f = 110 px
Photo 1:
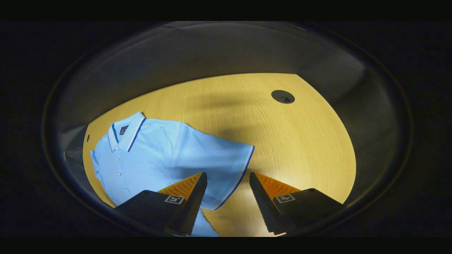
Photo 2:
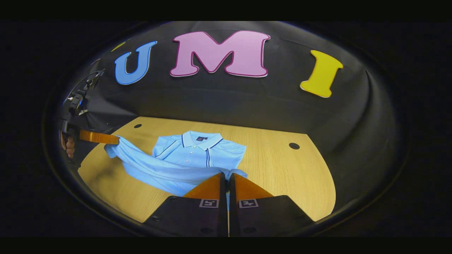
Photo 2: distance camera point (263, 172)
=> 33.8 cm
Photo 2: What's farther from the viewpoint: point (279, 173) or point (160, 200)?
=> Point (279, 173)
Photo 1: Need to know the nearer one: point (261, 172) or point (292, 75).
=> Point (261, 172)
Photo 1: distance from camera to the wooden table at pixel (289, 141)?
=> 17.5 cm
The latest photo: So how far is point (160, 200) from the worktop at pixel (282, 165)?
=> 45.0 cm
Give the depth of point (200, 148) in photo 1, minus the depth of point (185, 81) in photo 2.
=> -20.1 cm
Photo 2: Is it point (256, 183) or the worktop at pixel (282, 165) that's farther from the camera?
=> The worktop at pixel (282, 165)
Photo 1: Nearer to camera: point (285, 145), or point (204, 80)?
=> Point (285, 145)
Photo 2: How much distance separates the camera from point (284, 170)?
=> 33.5 cm
